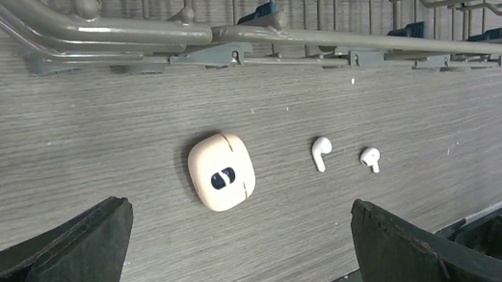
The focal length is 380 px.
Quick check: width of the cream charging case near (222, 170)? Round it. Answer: About 4 cm.
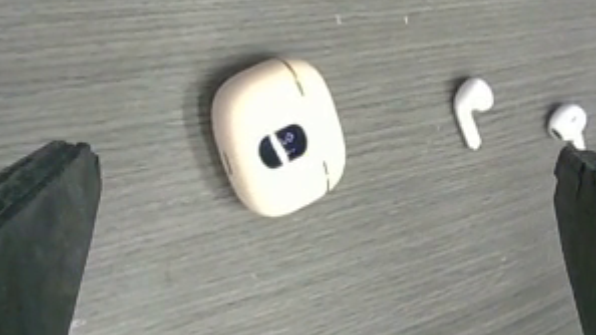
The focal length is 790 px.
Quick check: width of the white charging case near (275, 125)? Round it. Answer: About 4 cm.
